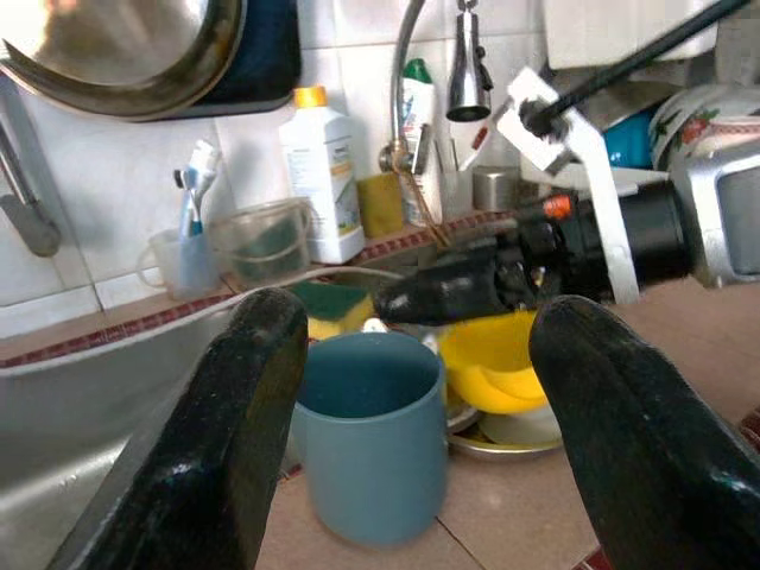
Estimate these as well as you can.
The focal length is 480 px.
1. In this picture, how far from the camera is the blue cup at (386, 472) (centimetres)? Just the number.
23
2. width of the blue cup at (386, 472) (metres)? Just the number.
0.08
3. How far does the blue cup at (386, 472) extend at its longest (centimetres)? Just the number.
11
